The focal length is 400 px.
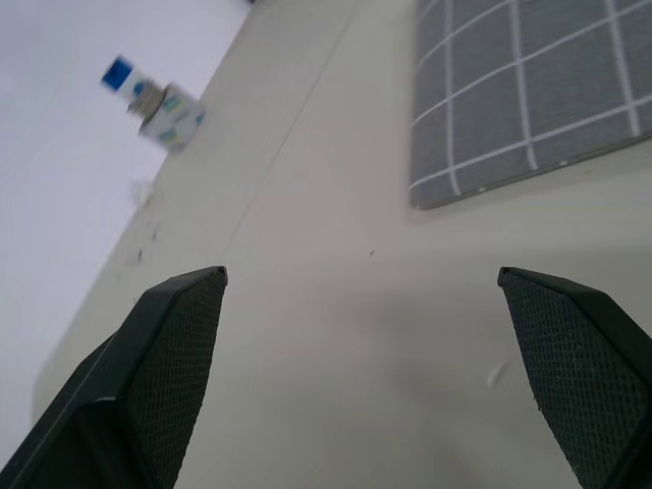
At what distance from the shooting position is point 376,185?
9.20 inches

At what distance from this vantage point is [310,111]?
1.143 ft

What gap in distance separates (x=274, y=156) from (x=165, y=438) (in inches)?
12.39

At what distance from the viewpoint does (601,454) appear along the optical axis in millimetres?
65

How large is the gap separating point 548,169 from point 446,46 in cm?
11.4

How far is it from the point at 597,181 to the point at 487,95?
7.5 cm

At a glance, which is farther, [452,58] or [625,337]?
[452,58]

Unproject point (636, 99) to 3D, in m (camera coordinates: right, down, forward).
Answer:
(0.110, -0.052, 0.141)

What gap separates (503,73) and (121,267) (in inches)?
20.94

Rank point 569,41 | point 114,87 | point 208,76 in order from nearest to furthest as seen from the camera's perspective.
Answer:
point 569,41, point 114,87, point 208,76

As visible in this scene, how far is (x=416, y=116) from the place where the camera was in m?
0.223

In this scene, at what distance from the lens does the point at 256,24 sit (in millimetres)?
618

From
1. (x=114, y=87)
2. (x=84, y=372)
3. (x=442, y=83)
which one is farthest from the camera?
(x=114, y=87)

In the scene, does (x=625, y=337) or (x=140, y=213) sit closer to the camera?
(x=625, y=337)

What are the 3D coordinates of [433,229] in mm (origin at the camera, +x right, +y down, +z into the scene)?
(50, -8, 188)

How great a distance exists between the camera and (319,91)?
0.353 metres

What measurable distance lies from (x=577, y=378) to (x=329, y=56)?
36.2 centimetres

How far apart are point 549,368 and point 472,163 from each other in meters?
0.120

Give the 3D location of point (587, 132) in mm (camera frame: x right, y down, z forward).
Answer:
(98, -43, 149)

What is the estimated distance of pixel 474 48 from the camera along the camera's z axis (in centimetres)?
21.3

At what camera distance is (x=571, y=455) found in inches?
2.92

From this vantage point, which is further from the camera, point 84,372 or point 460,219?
point 460,219

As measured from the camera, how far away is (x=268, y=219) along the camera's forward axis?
1.028 ft
